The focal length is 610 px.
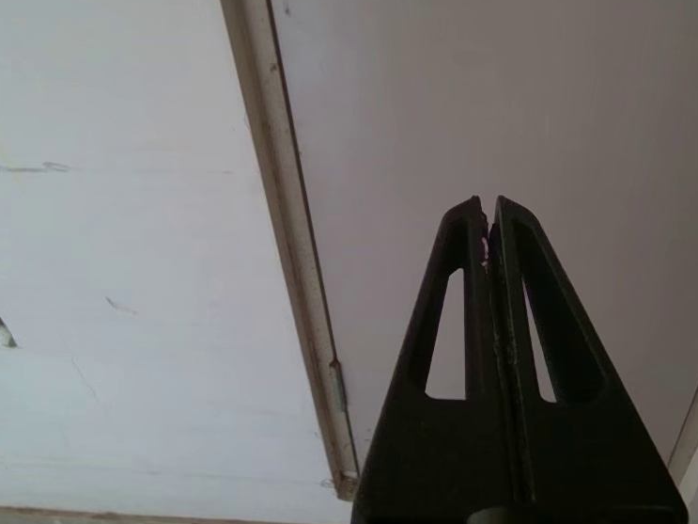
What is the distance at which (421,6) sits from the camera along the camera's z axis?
1.792ft

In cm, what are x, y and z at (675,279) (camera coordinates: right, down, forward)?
(39.0, 2.2, 68.9)

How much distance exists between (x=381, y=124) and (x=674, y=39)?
0.951 ft

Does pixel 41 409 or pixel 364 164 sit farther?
pixel 41 409

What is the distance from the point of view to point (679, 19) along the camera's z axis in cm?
50.4

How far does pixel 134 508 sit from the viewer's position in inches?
48.81

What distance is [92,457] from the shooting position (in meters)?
1.131

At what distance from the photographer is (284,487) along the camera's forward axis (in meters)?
1.098

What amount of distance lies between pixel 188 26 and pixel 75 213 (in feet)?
0.956

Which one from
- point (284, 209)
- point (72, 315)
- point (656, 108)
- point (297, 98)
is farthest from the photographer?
point (72, 315)

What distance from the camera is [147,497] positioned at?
119.6cm

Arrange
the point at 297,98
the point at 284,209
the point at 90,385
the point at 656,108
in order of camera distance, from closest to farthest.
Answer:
the point at 656,108 → the point at 297,98 → the point at 284,209 → the point at 90,385

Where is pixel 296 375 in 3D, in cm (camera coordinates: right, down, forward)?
(-6.9, 15.8, 88.3)

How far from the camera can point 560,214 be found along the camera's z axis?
0.661 metres

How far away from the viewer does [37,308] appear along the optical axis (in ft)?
2.896

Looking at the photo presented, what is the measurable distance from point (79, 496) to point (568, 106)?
3.731 feet

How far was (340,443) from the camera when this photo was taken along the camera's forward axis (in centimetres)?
103.0

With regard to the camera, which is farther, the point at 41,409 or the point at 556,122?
the point at 41,409

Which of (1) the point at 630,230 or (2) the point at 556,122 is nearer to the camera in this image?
(2) the point at 556,122

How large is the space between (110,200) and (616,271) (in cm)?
58.9

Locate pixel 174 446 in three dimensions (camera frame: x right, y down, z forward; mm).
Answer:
(-280, 301, 1064)

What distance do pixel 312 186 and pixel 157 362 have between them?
15.13 inches

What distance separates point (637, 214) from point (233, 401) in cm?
62.9
